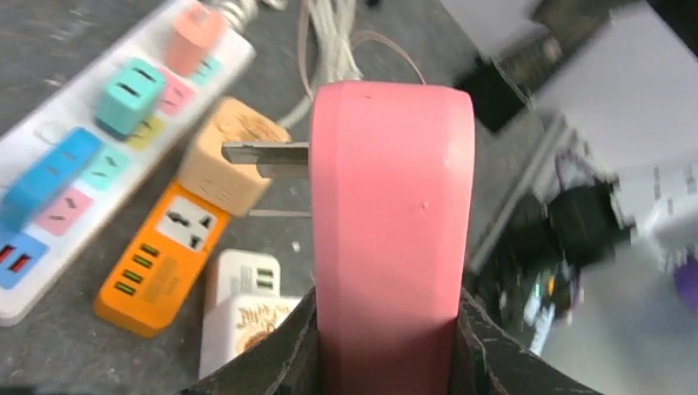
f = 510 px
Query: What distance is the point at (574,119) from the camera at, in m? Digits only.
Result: 0.799
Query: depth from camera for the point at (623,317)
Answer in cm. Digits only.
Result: 68.0
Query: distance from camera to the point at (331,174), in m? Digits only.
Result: 0.094
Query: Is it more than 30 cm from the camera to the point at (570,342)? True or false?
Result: True
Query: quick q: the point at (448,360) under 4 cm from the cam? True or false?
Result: False
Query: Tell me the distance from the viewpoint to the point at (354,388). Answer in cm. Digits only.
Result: 11.2
